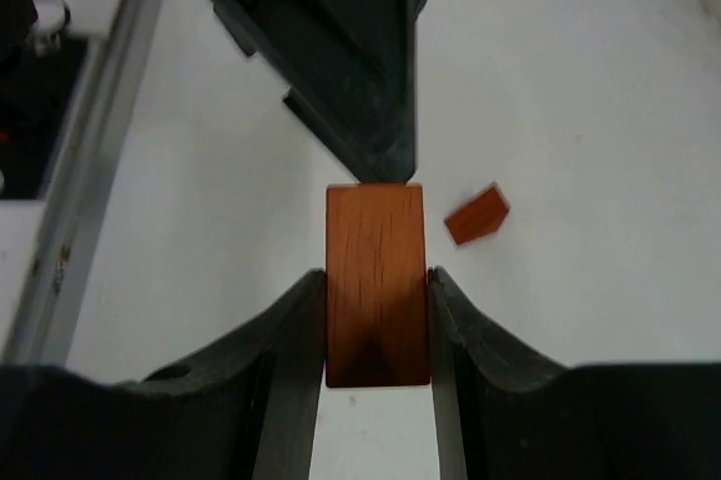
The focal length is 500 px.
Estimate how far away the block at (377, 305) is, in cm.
14.5
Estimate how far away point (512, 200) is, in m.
0.462
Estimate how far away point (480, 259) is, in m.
0.427
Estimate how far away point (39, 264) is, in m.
0.388
